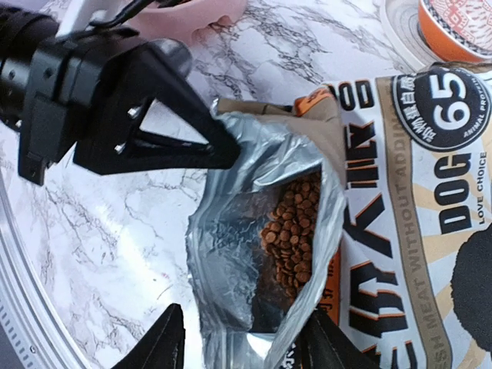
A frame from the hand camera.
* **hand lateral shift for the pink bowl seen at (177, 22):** left by 6.9 cm
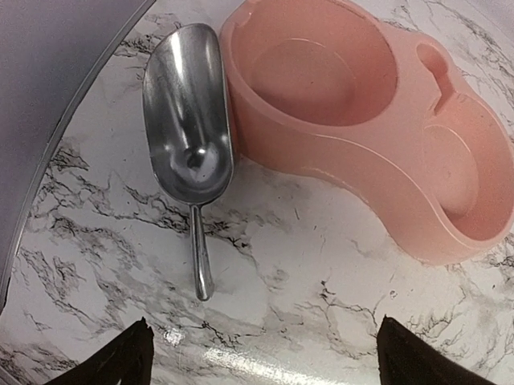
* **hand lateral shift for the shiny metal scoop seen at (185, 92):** left by 4.8 cm
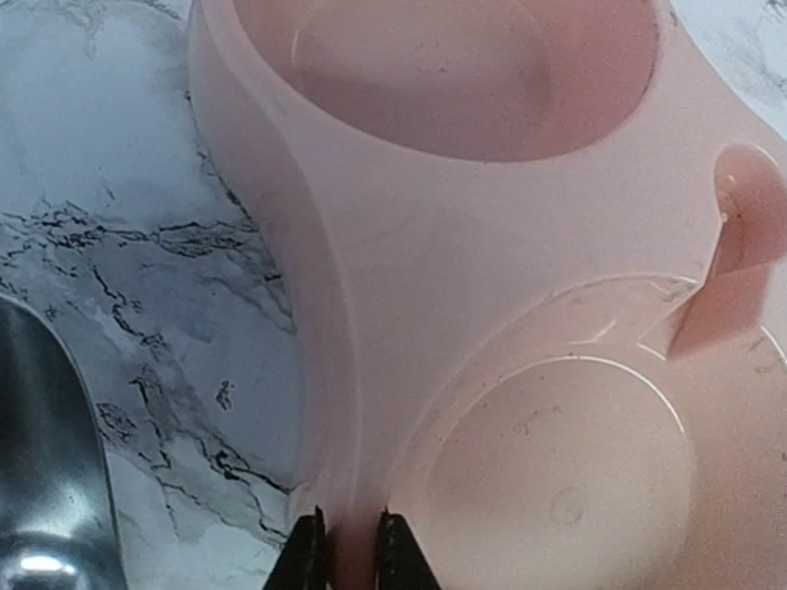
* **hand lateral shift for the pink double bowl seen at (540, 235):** right by 3.9 cm
